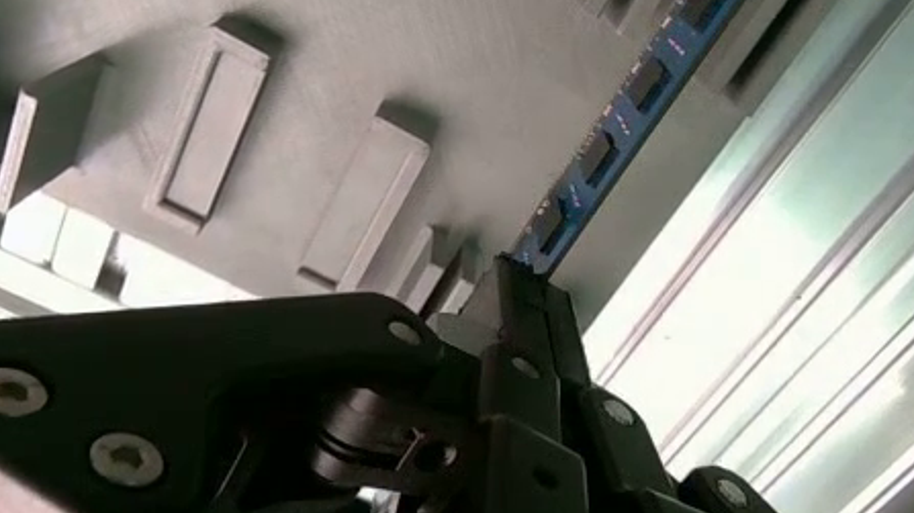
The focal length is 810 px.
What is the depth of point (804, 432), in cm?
28.7
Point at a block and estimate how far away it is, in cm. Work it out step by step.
Pixel: (227, 76)
Edges: (180, 112), (241, 136)
Size in pixels = sqrt((241 - 180)**2 + (136 - 112)**2) = 66 px
True size ~ 1.7 cm
Distance = focal length * true size / size in pixels = 810 * 1.7 / 66 = 20.9 cm
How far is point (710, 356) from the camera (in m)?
0.271
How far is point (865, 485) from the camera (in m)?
0.300
